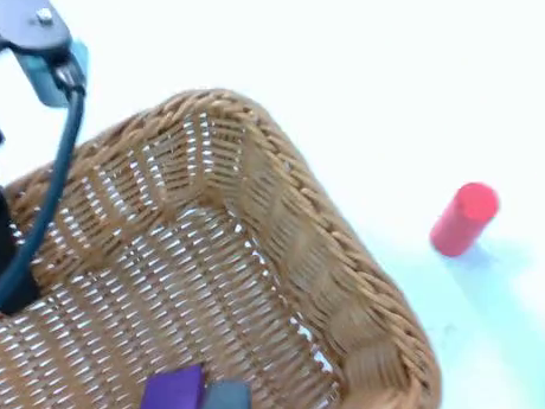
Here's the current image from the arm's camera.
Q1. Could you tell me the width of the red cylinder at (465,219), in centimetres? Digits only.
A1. 2.7

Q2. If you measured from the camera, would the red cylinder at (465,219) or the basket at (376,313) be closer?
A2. basket

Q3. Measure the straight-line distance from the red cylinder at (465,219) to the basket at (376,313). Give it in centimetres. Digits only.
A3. 14.0

